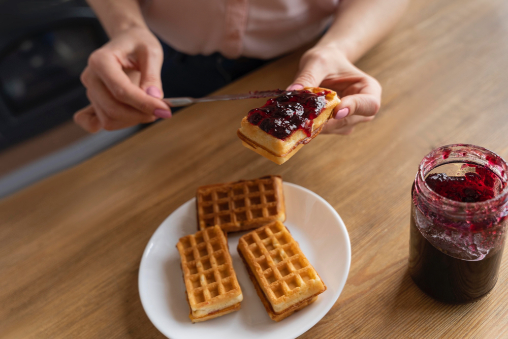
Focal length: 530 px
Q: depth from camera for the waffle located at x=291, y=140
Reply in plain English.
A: Along the camera's viewing axis, the waffle located at x=291, y=140 is 47.3 cm out.
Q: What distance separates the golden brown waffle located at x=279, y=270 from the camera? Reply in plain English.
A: The range from the camera to the golden brown waffle located at x=279, y=270 is 51.1 cm.
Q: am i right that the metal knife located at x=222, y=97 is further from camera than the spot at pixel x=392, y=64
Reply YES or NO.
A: NO
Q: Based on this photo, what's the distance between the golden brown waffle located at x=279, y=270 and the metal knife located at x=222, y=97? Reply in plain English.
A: distance from the golden brown waffle located at x=279, y=270 to the metal knife located at x=222, y=97 is roughly 18.7 cm
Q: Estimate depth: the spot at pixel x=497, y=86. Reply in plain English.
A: Looking through the camera, the spot at pixel x=497, y=86 is about 64.3 cm away.
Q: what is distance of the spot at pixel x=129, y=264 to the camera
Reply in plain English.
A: The camera is separated from the spot at pixel x=129, y=264 by 55.9 cm.
